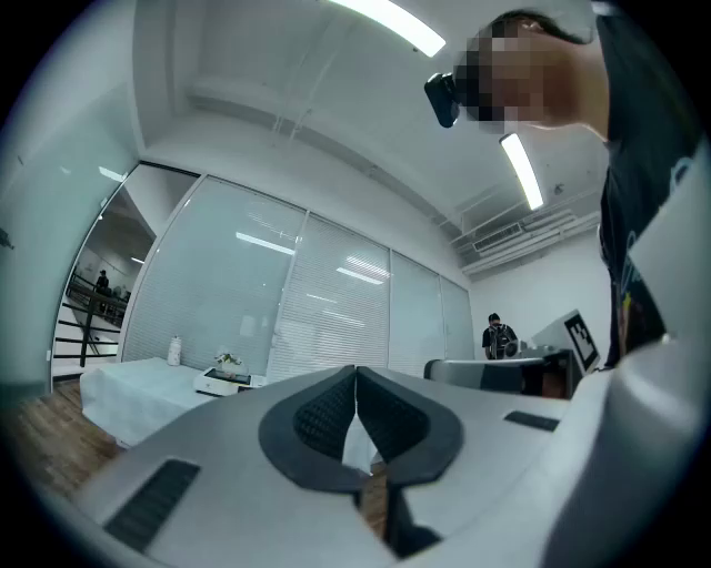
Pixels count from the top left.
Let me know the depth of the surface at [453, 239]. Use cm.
The surface at [453, 239] is at a depth of 331 cm.

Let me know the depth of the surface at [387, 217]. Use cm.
The surface at [387, 217] is at a depth of 228 cm.

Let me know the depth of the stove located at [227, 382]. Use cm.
The stove located at [227, 382] is at a depth of 57 cm.

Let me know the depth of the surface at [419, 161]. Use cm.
The surface at [419, 161] is at a depth of 199 cm.

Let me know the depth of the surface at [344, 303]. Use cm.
The surface at [344, 303] is at a depth of 154 cm.

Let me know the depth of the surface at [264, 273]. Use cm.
The surface at [264, 273] is at a depth of 124 cm.

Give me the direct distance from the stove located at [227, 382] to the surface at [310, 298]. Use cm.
In the real scene, the stove located at [227, 382] and the surface at [310, 298] are separated by 89 cm, point to point.

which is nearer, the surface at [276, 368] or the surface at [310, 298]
When the surface at [276, 368] and the surface at [310, 298] are compared by distance to the camera, the closer is the surface at [276, 368].

